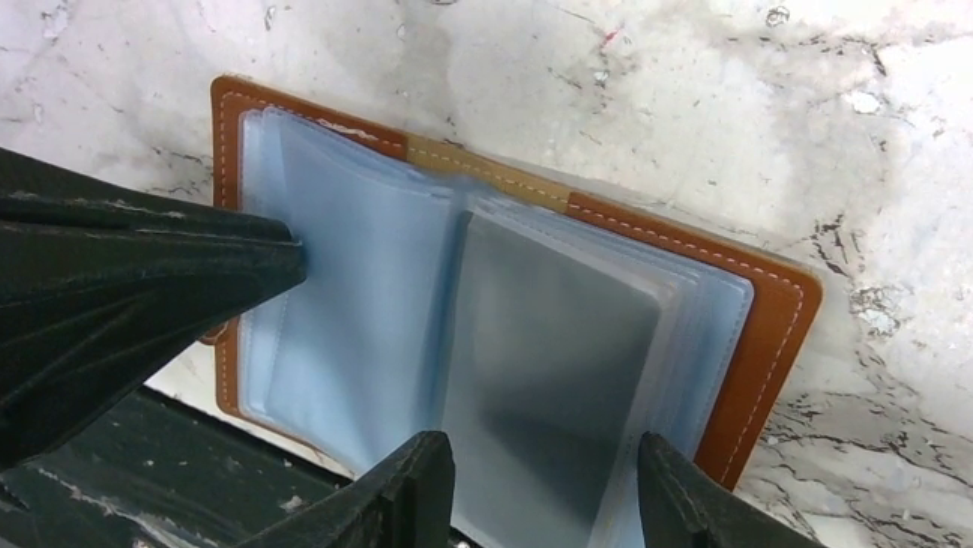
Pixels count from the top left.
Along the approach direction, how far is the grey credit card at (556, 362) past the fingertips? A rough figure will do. 2 centimeters
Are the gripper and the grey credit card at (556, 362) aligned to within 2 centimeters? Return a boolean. True
